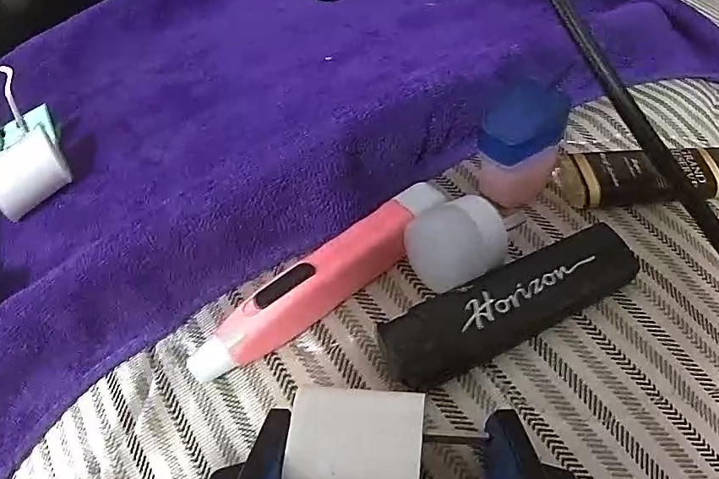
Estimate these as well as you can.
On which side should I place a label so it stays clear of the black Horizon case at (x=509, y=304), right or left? Left.
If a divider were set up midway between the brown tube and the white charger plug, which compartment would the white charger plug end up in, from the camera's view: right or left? Left.
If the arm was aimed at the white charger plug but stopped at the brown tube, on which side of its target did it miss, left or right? Right.
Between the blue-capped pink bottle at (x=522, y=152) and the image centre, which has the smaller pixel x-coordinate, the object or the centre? The centre.
